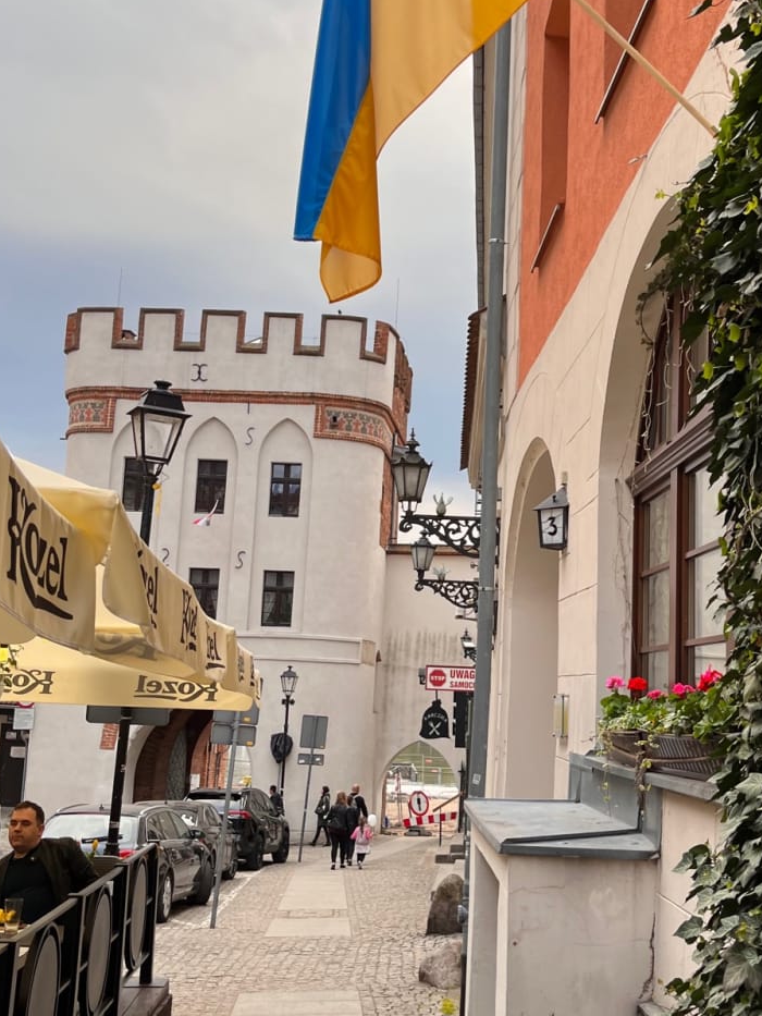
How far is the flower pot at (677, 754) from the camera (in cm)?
469.5
